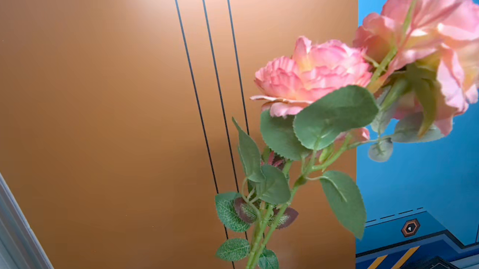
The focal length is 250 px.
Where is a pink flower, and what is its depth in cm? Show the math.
Pixel: (327, 66)
Edges: (261, 90), (362, 50)
Span in the image = sqrt((362 - 261)^2 + (90 - 50)^2) = 109 px
Real span: about 5.7 cm
Depth = focal length * real span / span in the image = 250 * 5.7 / 109 = 13.1 cm
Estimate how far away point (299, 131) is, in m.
0.13
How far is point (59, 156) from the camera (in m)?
0.39
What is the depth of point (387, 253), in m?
0.58
